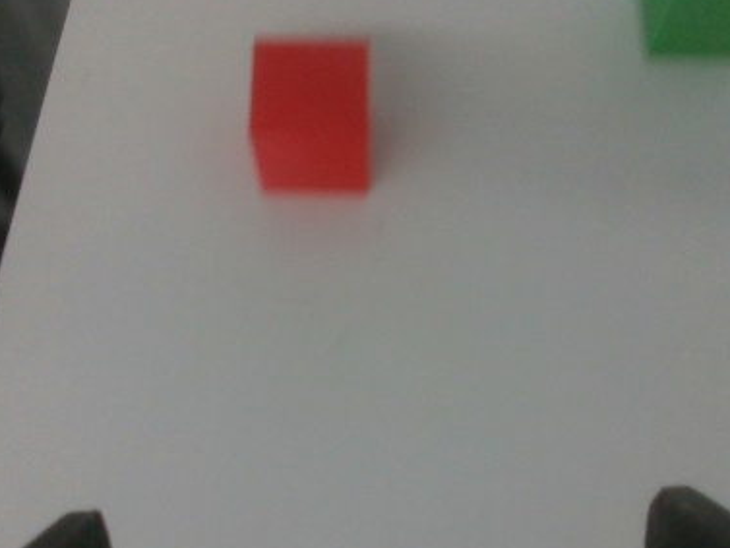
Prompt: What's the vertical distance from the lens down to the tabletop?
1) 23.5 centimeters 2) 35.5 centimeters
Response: 2) 35.5 centimeters

